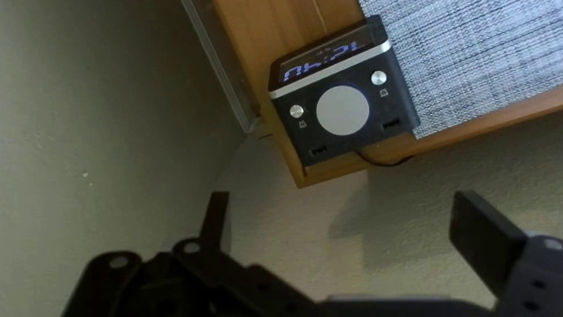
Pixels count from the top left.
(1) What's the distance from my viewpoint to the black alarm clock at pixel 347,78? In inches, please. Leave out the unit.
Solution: 11.9
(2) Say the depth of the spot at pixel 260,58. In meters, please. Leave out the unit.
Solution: 0.371
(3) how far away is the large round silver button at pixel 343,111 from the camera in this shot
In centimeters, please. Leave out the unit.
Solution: 30.9
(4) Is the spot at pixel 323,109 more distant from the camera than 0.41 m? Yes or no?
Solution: no
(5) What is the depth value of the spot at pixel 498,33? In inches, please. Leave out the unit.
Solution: 13.1
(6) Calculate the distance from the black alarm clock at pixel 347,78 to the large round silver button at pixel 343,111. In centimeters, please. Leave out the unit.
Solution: 2.4
